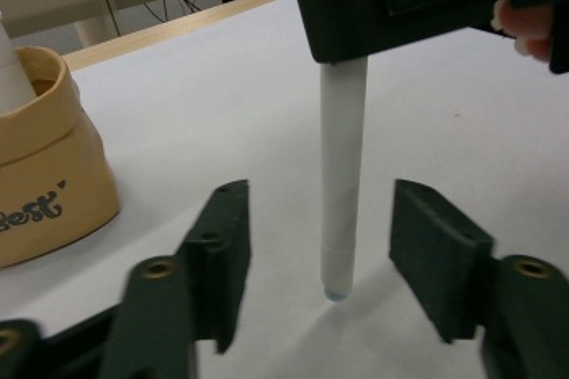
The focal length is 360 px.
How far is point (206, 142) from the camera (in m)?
0.240
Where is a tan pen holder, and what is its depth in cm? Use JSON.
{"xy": [31, 191], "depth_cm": 14.9}
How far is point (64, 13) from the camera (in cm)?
134.3
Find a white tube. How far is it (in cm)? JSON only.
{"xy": [344, 75], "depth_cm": 9.1}
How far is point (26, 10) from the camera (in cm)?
126.3
